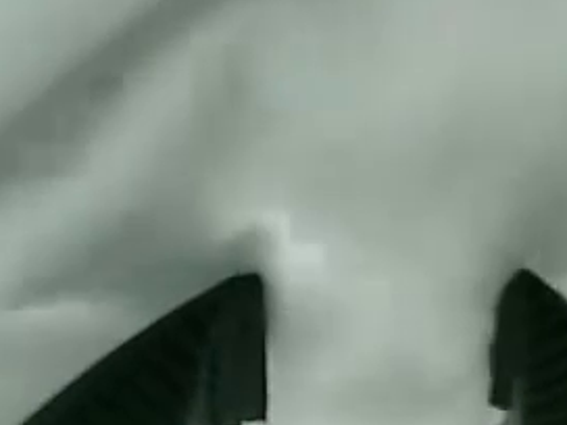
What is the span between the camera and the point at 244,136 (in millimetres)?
148

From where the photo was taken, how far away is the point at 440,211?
0.509 feet

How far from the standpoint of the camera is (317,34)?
5.46 inches

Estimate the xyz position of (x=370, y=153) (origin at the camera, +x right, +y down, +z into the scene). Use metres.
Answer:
(0.014, -0.009, 0.149)

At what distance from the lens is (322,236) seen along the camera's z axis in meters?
0.16

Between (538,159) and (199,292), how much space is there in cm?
6.2

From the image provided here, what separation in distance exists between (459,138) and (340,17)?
0.092 feet

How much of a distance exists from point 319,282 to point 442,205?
0.03m

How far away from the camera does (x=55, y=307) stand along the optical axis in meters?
0.16

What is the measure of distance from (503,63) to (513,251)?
3.5cm

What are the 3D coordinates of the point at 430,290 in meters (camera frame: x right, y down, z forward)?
(0.025, 0.013, 0.163)

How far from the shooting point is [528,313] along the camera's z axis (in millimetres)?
149

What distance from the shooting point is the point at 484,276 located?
0.16 metres

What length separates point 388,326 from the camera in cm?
16.6

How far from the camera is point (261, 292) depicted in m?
0.16

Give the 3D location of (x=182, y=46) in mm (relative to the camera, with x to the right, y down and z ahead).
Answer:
(-15, -25, 139)
